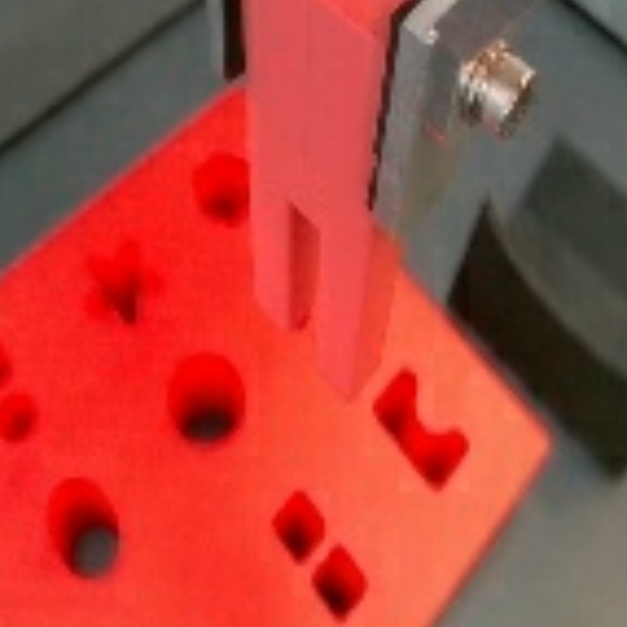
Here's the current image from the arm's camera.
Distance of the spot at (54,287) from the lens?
33.7 cm.
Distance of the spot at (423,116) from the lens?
11.2 cm.
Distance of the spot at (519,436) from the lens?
33.2 cm.
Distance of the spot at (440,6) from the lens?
10.4 cm.
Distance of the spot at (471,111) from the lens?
10.6 cm.
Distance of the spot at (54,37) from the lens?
43.7 cm.
